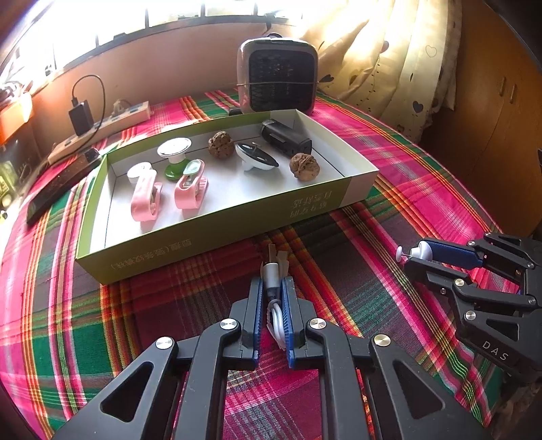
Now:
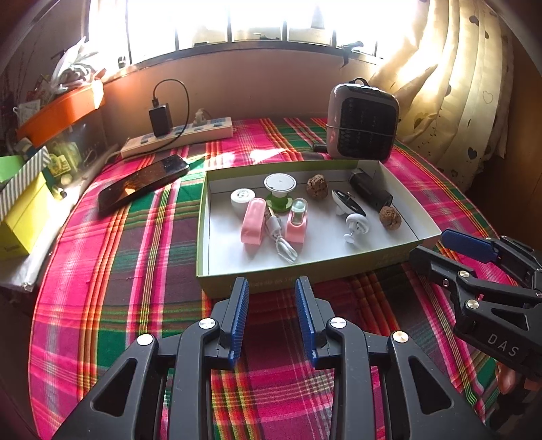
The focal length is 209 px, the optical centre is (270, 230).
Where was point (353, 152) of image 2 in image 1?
[268, 106]
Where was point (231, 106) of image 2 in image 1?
[150, 91]
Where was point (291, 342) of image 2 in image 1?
[188, 326]
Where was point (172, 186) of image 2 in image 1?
[86, 179]
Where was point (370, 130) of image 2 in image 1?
[285, 80]
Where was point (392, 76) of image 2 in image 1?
[319, 35]
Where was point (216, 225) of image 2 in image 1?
[116, 206]
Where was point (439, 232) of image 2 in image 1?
[374, 169]
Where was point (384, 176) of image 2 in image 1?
[303, 123]
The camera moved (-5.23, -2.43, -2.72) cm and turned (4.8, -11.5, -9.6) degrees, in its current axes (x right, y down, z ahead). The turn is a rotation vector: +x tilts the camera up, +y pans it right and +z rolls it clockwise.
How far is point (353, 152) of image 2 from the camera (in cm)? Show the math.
Same point in image 1: (268, 106)
Lens distortion: too large to triangulate
Estimated depth: about 29.4 cm
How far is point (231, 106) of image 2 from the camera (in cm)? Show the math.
Same point in image 1: (150, 91)
Lens distortion: too large to triangulate
Estimated depth: about 47.4 cm
